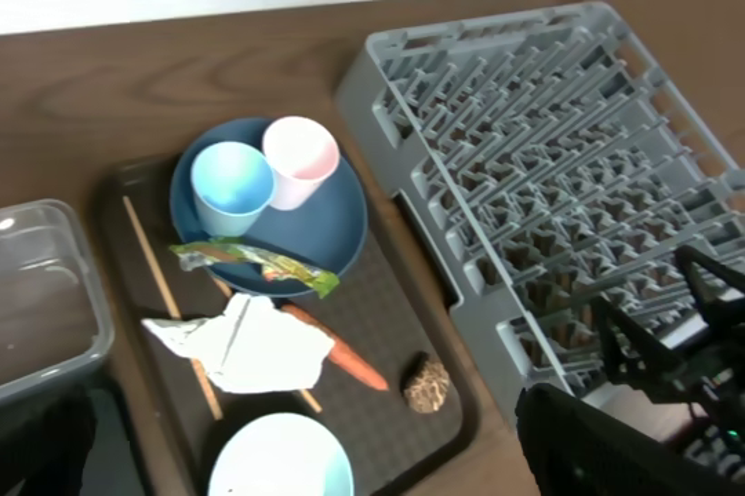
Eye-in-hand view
(1) If the goal is clearance from the carrot, is the correct sideways move for the gripper right or left?
Solution: left
(2) Quick one: left or right to line the gripper up with the white napkin at pixel (261, 352)?
Solution: left
(3) Moving forward 7 inches, would the gripper's fingertips go farther than the white napkin at pixel (261, 352)? Answer yes or no.
Solution: no
